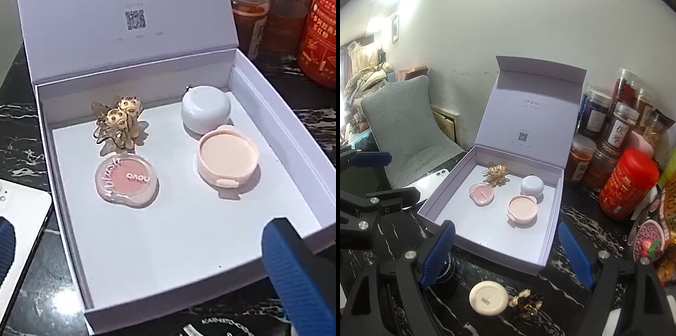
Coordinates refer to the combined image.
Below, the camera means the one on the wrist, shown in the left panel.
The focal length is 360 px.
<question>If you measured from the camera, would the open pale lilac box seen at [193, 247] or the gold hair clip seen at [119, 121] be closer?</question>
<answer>the open pale lilac box</answer>
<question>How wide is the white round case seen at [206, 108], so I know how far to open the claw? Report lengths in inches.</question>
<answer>around 2.0 inches</answer>
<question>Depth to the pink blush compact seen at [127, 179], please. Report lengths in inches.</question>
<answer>around 12.6 inches</answer>
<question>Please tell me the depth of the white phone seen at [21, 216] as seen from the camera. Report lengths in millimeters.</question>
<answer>around 297 millimeters</answer>
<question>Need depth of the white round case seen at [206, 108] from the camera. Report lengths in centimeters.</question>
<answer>around 34.9 centimeters</answer>
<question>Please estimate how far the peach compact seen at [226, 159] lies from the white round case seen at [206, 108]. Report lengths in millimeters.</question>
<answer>around 55 millimeters</answer>
